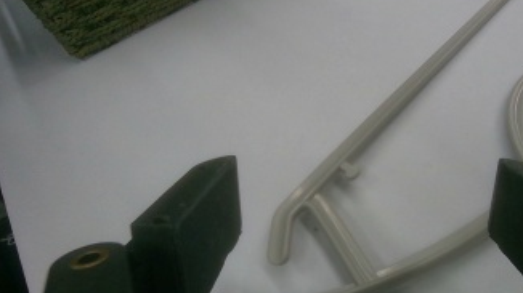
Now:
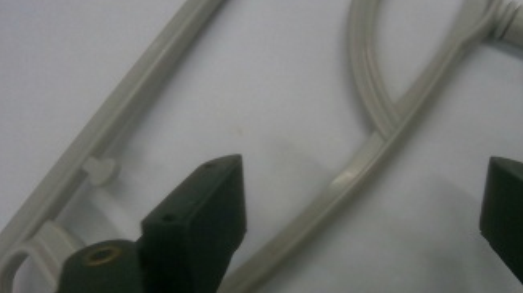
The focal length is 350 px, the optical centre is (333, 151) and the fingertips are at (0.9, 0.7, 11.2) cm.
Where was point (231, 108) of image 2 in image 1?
[424, 151]
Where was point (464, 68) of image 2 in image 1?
out of view
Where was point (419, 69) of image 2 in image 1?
out of view
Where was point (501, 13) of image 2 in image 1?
out of view
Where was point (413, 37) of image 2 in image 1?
out of view
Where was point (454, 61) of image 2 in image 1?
out of view
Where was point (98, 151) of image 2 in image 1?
[350, 159]
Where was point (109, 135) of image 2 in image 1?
[354, 152]
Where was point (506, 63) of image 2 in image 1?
out of view
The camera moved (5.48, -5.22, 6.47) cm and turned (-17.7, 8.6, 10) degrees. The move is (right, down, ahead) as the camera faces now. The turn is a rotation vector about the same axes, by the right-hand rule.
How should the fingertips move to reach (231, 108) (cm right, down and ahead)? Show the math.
Same point in image 1: (424, 151)
Lens distortion: small
Corrected for the turn = (424, 151) rotated by (17.7, -8.6, -10) degrees = (362, 29)
Disparity in x = 362 - 231 = 131 px
Pixels from centre = 362 - 333 = 29 px
Depth = (focal length · move right - pixels from centre · move ahead) / disparity = (350 · 5.48 - 29 · 6.47) / 131 = (1918 - 187.63) / 131 = 1730.37 / 131 = 13.2 cm
Right of the camera = (x - centre x) · depth / focal length = (231 - 333) · 13.2 / 350 = -3.8 cm
Down from the camera = (y - centre y) · depth / focal length = (108 - 151) · 13.2 / 350 = -1.6 cm
From the fingertips = (right, down, depth) - fingertips = (-3.8, -1.6, 13.2) - (0.9, 0.7, 11.2) = (-4.7, -2.3, 2.0) cm
Between the fingers? no
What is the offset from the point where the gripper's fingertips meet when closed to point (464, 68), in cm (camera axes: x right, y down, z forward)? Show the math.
Same point in image 1: out of view, so can't triangulate
Estimated depth ≈ 12.7 cm
Right of the camera = (x - centre x) · depth / focal length = (464 - 333) · 12.7 / 350 = 4.8 cm
Down from the camera = (y - centre y) · depth / focal length = (68 - 151) · 12.7 / 350 = -3.0 cm
From the fingertips = (right, down, depth) - fingertips = (4.8, -3.0, 12.7) - (0.9, 0.7, 11.2) = (3.9, -3.7, 1.5) cm
Between the fingers? no
